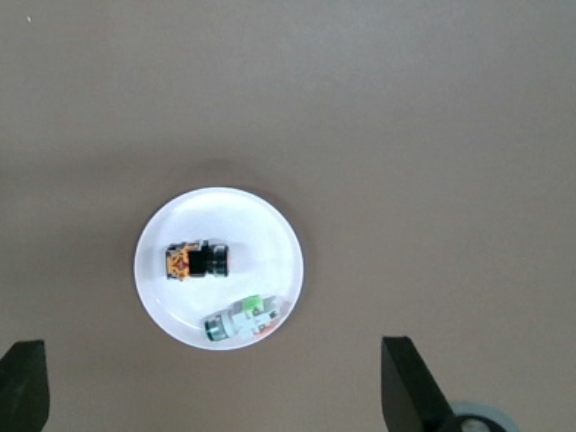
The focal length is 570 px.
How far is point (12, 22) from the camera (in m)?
0.607
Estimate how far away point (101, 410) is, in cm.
65.6
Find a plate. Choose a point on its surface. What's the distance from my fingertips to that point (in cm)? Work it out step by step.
Where the fingertips would meet: pixel (213, 349), depth ≈ 16.4 cm
Plate: pixel (220, 214), depth ≈ 62.5 cm
Forward = object depth − fingertip depth = 62.5 − 16.4 = 46.1 cm
Right of the fingertips ≈ -2.3 cm
Down from the fingertips ≈ 1.9 cm
Distance = √(forward² + right² + down²) = √(46.1² + (-2.3)² + 1.9²) = 46.2 cm
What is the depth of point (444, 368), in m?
0.649
